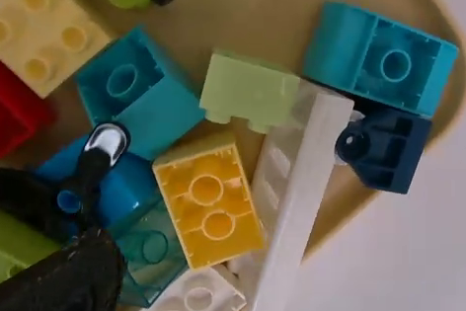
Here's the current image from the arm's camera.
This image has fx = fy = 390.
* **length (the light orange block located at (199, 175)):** 4.9 cm
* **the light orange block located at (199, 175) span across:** 3.2 cm
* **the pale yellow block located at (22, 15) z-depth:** 12.7 cm
